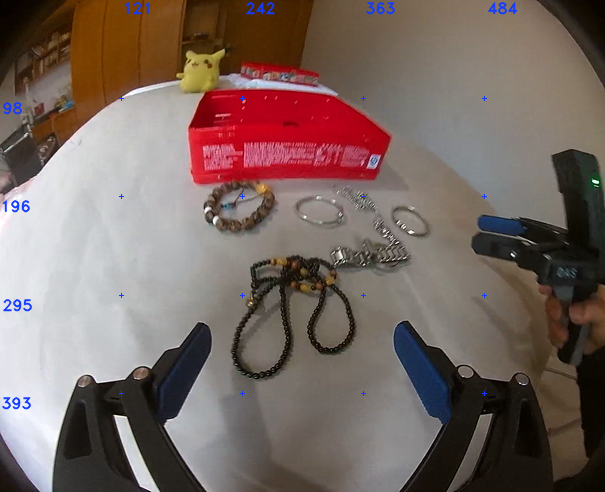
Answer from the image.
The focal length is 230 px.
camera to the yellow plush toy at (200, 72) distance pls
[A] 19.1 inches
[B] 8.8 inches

A

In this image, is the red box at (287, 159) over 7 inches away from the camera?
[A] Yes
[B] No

A

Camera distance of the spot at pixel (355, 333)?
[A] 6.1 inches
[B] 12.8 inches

A

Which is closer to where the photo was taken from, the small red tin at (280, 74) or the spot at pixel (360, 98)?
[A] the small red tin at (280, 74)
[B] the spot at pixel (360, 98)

A

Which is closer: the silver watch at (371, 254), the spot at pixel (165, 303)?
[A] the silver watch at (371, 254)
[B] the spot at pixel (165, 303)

B

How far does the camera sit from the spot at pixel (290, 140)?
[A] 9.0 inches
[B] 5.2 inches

A

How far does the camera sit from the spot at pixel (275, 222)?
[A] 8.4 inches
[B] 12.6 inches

A

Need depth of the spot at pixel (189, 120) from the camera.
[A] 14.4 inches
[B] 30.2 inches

A

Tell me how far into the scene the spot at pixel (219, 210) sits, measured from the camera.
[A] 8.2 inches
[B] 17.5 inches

A

